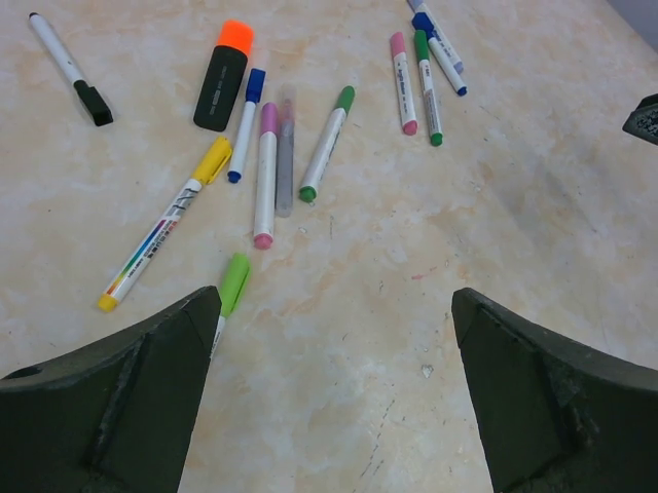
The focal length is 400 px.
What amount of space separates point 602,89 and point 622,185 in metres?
0.146

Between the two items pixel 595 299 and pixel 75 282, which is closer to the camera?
pixel 75 282

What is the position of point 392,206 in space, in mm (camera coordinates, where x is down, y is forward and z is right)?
(-32, 319, 46)

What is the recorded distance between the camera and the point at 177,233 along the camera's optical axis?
26.1 centimetres

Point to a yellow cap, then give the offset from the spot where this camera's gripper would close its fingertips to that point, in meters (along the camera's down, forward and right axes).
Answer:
(216, 158), offset (-0.081, 0.132, -0.084)

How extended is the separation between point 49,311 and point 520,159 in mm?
397

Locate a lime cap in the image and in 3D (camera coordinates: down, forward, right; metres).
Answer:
(235, 279), at (0.020, 0.249, -0.061)

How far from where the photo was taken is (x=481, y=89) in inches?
16.35

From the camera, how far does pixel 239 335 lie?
24.6 centimetres

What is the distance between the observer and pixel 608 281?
35.4 centimetres

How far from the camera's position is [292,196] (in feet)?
0.955

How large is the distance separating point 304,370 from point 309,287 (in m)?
0.055

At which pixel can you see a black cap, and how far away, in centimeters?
[95,104], 26.9 centimeters

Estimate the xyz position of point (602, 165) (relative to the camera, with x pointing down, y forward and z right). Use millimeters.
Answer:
(-86, 422, 285)

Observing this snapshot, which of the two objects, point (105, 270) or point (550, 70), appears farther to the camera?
point (550, 70)

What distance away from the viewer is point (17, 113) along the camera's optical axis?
0.263 m

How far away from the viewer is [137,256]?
0.781 ft

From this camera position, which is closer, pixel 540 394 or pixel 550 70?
pixel 540 394

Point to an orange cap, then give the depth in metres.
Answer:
[238,34], 0.326 metres

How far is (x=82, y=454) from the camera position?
71 mm

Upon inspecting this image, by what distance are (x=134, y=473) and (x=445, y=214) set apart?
29.0 cm
